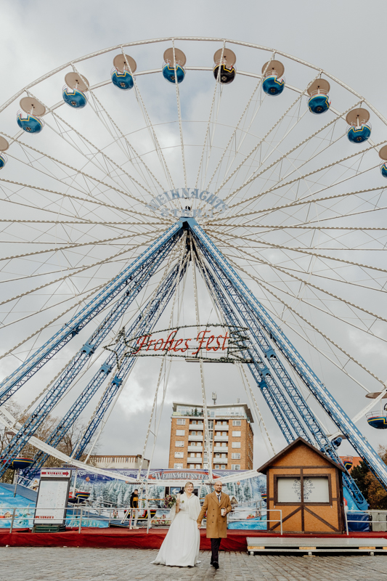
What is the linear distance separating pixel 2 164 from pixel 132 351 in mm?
12386

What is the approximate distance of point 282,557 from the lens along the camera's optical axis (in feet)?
37.1

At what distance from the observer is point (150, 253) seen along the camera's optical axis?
77.6 ft

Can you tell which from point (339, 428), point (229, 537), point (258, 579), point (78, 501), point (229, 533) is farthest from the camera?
point (78, 501)

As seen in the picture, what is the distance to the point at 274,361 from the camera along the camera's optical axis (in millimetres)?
24797

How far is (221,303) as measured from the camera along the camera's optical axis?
2572cm

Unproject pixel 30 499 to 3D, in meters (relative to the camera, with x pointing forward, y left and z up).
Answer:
(24.66, 8.99, -11.48)

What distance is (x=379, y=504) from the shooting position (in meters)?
57.5

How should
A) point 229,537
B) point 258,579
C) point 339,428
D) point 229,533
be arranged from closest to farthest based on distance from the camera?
1. point 258,579
2. point 229,537
3. point 229,533
4. point 339,428

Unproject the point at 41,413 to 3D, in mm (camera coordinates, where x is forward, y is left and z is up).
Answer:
(27375, 9311, -7515)

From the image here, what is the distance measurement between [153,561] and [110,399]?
70.2ft

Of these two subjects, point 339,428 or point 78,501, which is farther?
point 78,501

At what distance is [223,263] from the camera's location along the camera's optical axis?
22516mm

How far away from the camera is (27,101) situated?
22938mm

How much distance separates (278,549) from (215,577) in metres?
5.77

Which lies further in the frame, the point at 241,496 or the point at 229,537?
the point at 241,496

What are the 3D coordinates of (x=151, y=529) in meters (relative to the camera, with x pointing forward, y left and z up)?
(18.30, 1.72, -9.76)

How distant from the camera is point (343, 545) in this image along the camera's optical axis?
462 inches

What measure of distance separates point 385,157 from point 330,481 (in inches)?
622

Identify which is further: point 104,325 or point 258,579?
point 104,325

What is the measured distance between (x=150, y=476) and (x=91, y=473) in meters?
3.92

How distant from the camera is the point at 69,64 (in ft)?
75.7

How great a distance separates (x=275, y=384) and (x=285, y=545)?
13.9m
